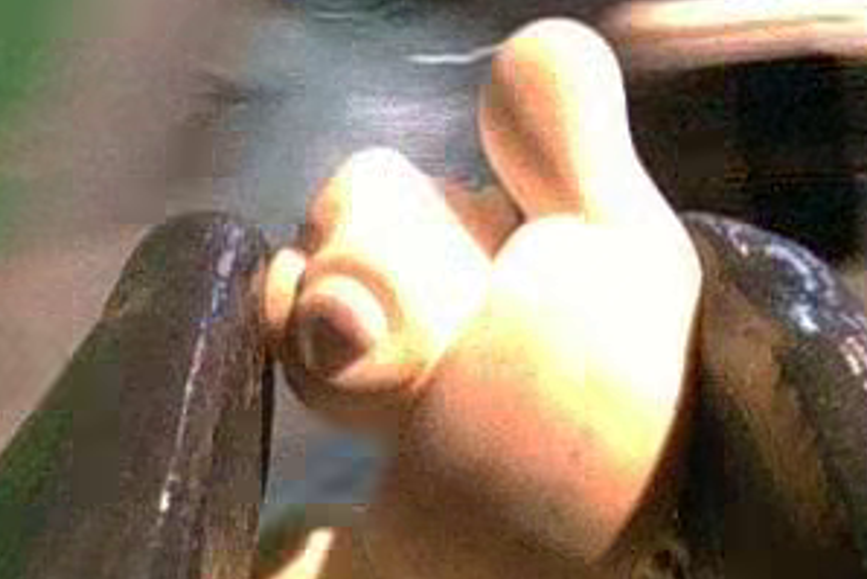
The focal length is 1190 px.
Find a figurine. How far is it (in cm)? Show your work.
Pixel: (498, 330)
Opposite edges: (270, 327), (688, 342)
Apparent size = √((688 − 270)² + (342 − 327)²) = 418 px
Physical size ≈ 3.1 cm
Distance = focal length × physical size ÷ apparent size = 1190 × 3.1 ÷ 418 = 8.8 cm
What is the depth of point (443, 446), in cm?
8.5
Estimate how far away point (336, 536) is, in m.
0.097
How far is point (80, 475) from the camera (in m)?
0.065
